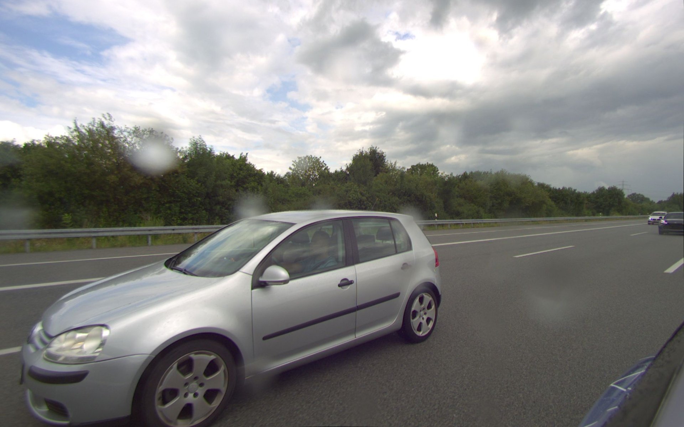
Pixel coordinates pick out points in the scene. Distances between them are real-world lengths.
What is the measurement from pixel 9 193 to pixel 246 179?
1589 cm

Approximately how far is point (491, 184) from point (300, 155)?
31149 millimetres

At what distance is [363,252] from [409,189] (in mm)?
36640

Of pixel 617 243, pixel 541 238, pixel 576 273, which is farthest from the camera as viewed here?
pixel 541 238

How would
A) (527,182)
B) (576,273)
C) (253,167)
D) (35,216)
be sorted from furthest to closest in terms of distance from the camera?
1. (527,182)
2. (253,167)
3. (35,216)
4. (576,273)

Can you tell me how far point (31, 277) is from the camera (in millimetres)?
7587

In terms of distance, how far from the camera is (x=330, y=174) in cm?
5348

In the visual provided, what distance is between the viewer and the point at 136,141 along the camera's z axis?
25969 mm

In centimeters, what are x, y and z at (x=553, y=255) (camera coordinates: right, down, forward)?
(698, 143, 1140)

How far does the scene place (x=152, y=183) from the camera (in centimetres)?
2382

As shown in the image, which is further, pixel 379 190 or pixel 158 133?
pixel 379 190

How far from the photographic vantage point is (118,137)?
2274cm

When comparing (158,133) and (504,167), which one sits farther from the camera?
(504,167)

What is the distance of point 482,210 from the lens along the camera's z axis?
50.8m

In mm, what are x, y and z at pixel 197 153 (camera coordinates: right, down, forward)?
(-10329, -3980, 26131)

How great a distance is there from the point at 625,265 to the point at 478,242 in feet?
21.2

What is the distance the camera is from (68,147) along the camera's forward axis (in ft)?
67.9

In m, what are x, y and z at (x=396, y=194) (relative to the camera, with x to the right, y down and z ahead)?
(6.90, -1.71, 41.36)

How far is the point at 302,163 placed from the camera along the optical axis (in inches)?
2135

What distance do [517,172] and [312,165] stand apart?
35.2 m

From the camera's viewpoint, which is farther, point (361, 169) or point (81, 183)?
point (361, 169)

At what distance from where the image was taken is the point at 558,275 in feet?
26.6

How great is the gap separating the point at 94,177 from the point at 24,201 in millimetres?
3621
